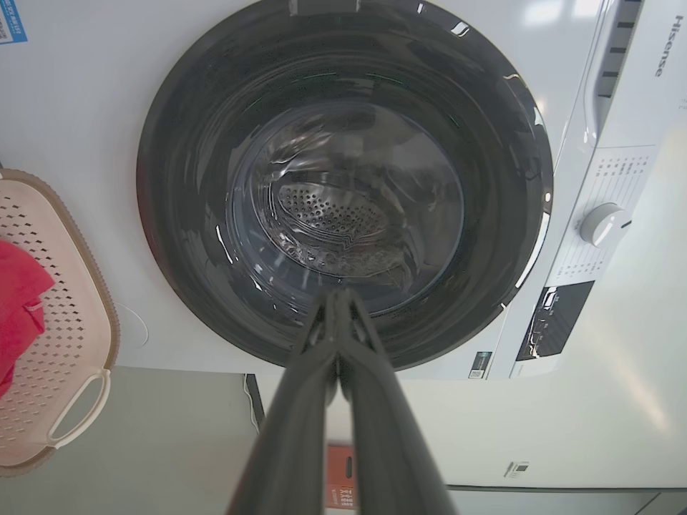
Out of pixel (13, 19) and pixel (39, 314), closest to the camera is pixel (13, 19).
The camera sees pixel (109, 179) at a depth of 440 mm.
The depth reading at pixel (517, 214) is 412 mm.
